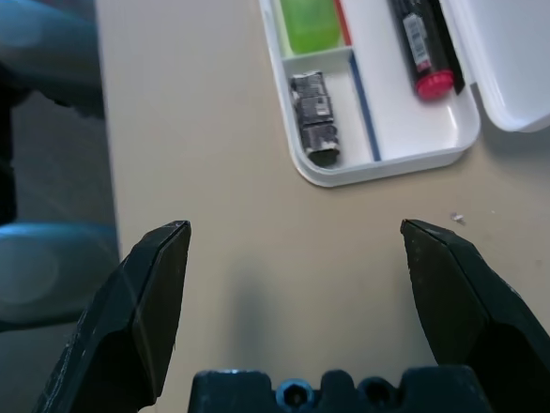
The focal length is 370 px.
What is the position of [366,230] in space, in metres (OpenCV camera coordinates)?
(0.043, 0.011, 0.176)

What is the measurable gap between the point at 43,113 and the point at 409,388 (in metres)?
1.103

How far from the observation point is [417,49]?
0.182 meters

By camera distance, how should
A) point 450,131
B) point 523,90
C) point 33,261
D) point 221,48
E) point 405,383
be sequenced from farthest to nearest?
point 33,261, point 221,48, point 450,131, point 523,90, point 405,383

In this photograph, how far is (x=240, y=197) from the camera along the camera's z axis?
0.595 feet

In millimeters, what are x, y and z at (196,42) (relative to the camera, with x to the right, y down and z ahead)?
(-43, -91, 204)

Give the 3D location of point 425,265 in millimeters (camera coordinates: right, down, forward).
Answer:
(44, 17, 108)

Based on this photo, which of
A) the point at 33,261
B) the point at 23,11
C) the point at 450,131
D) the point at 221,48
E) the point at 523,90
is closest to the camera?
the point at 523,90

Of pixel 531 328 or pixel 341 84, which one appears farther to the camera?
pixel 341 84

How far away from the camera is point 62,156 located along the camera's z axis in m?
0.904

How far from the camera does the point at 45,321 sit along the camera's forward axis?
30.8cm

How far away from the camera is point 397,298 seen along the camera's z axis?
167 millimetres

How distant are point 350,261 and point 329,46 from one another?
10.9cm

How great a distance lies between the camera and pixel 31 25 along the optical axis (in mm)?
356

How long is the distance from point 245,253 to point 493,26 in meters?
0.153

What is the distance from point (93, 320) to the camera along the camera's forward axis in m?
0.075

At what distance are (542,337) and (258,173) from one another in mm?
134

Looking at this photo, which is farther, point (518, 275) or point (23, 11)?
point (23, 11)

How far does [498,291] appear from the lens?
0.276ft

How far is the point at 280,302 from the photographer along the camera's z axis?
168 mm

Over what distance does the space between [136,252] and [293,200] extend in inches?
3.86

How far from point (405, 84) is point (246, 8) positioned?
0.324 ft
